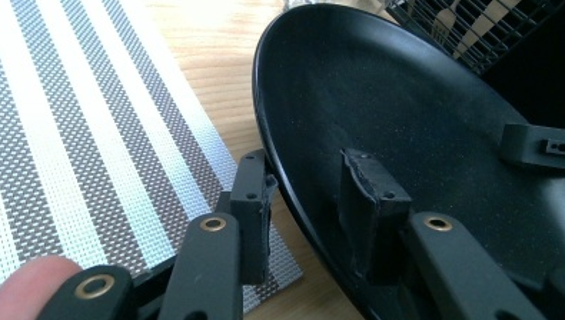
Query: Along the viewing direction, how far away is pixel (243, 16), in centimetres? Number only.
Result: 26.9
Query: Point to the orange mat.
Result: not in view
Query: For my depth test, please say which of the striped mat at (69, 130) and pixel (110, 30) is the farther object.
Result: pixel (110, 30)
